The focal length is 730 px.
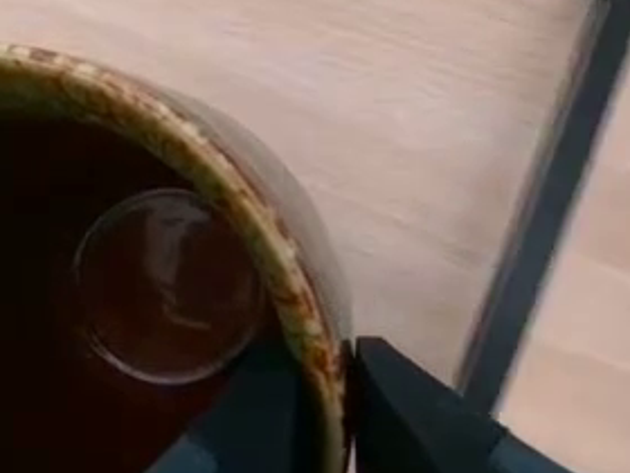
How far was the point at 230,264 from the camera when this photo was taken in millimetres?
167

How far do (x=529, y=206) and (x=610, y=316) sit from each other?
7.33 inches

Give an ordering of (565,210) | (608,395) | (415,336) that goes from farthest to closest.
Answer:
1. (608,395)
2. (415,336)
3. (565,210)

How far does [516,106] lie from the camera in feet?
0.733

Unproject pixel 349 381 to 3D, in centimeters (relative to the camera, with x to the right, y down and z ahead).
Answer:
(0.4, 1.8, 9.3)

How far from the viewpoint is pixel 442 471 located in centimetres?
6.8

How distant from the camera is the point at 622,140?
369mm

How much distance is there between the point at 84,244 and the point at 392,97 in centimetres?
10.4

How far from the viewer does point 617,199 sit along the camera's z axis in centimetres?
36.7

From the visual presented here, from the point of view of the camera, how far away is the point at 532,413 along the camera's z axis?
361mm

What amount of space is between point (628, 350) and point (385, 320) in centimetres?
20.0

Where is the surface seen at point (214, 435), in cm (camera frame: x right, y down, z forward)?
(-1.0, 2.0, 7.1)

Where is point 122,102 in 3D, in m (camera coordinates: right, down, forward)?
(-0.023, -0.016, 0.087)

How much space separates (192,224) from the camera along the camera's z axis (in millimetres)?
167

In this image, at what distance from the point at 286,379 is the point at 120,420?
0.088 m

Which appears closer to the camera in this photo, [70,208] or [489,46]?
[70,208]

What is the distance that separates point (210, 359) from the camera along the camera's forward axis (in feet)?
0.554

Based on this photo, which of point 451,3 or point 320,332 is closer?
point 320,332

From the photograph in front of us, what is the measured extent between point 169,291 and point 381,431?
9.2 cm

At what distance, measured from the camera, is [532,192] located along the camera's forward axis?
0.213 metres

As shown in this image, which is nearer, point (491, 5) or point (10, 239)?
point (10, 239)

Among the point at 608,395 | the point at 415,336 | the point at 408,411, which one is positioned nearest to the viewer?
the point at 408,411

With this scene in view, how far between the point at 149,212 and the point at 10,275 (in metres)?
0.034
